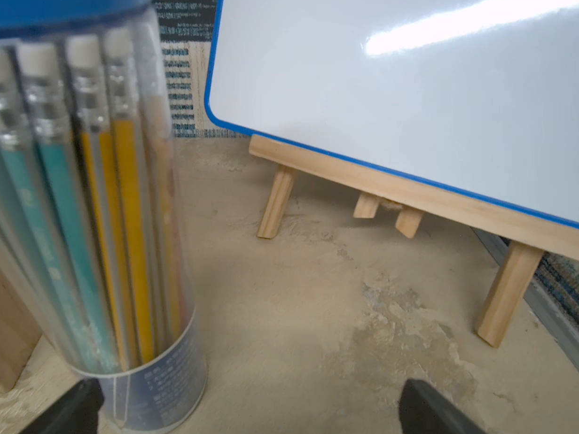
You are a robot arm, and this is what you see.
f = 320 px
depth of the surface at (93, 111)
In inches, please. Approx. 2.6 in
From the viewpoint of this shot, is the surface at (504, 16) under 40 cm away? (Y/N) Y
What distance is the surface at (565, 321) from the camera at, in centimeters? Approx. 31.8 cm
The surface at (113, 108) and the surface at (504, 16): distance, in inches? Approx. 8.6 in
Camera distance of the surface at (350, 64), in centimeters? Approx. 22.8 cm
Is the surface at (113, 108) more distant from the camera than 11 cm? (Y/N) N
